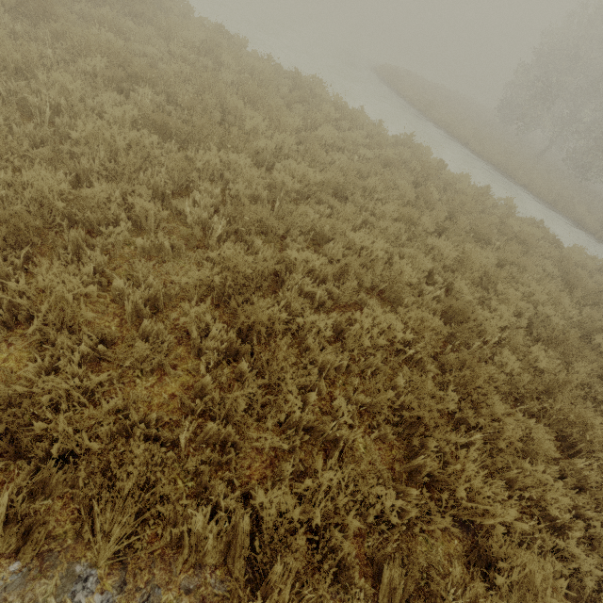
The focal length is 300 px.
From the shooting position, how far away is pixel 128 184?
432cm

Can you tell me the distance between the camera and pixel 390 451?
349cm

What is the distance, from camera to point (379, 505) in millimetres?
2662

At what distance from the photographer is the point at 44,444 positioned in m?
2.15

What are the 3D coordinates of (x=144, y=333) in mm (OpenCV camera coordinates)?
(-1605, 323, 3084)

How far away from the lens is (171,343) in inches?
122

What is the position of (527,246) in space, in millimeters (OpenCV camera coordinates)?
(6906, -1687, 9227)

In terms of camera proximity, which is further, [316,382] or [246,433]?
[316,382]

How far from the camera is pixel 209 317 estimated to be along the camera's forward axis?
3121 mm

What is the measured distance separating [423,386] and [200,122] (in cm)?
565

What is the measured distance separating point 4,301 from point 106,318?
2.60ft

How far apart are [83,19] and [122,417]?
402 inches

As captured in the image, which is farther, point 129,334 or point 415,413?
point 415,413

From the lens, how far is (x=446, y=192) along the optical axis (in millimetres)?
9617

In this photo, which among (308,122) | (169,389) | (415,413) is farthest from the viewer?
(308,122)

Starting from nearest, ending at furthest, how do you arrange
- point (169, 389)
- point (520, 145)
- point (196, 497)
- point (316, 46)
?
point (196, 497), point (169, 389), point (316, 46), point (520, 145)

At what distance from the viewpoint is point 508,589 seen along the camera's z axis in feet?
8.95

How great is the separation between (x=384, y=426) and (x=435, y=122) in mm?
22152

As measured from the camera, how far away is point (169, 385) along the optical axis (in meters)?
2.99

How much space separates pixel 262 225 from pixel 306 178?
1814mm

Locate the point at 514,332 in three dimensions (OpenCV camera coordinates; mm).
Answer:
(4189, 601, 5918)

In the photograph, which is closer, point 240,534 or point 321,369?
point 240,534
